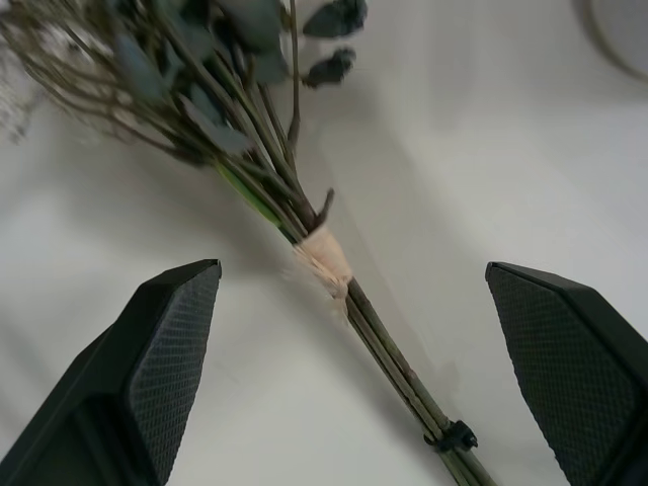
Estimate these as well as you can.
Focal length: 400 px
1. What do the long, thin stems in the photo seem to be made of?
They seem to be made of plant material, either real or imitation.
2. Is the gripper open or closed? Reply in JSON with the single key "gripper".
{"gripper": "open"}
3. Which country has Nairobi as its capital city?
Nairobi is the capital city of Kenya.
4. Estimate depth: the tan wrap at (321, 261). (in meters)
Roughly 0.14 m from the viewpoint.
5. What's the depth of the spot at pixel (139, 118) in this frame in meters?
Approximately 0.15 m.
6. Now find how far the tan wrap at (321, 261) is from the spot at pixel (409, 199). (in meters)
approx 0.04 m
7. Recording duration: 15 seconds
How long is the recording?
The recording is 15 seconds long.
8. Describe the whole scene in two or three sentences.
A bundle of leafy stems lies diagonally across a plain white surface, bound with a pale peach wrap and a dark tie lower down. Two dark, textured gripper fingers reach in from the left and right edges. Part of a pale, rounded object shows in the top right corner.
